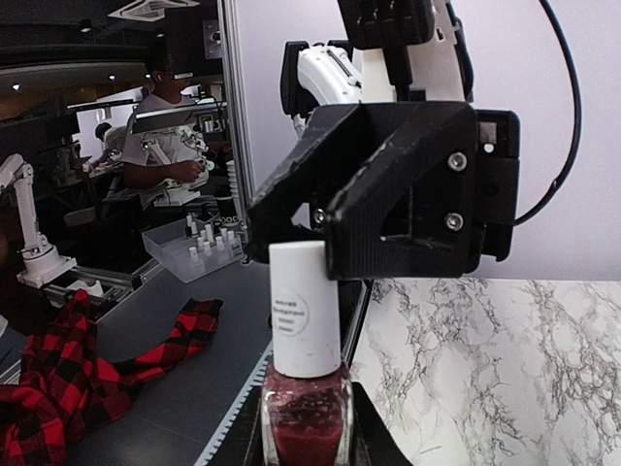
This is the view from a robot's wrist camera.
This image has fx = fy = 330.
Estimate the camera's range to the white cap located at <304, 309>. 6.9 cm.
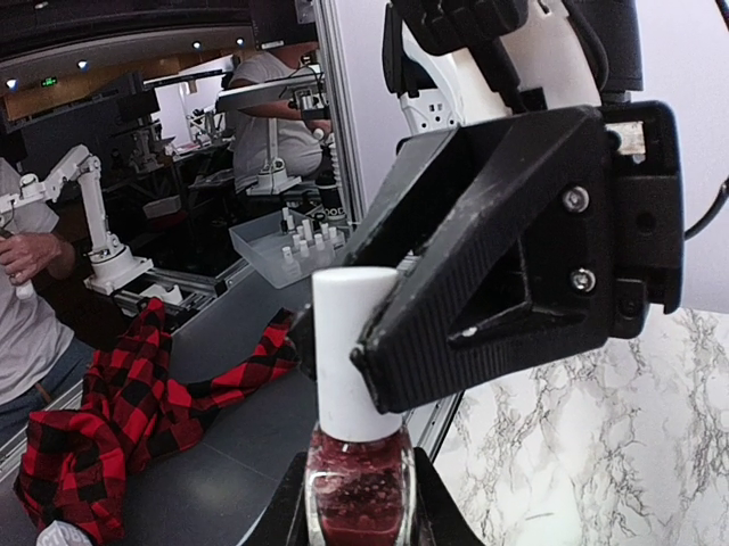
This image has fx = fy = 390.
Estimate the camera's range to the spot at pixel <566, 278>. 9.2 cm.
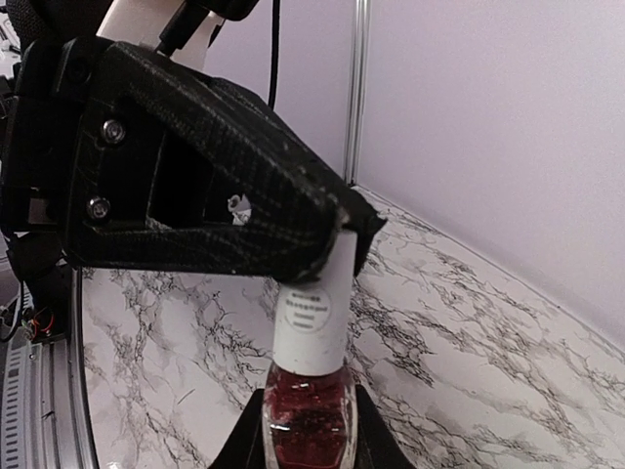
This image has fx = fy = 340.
Estimate the camera's range to the polish bottle located at <305, 431>. 6.2 cm.
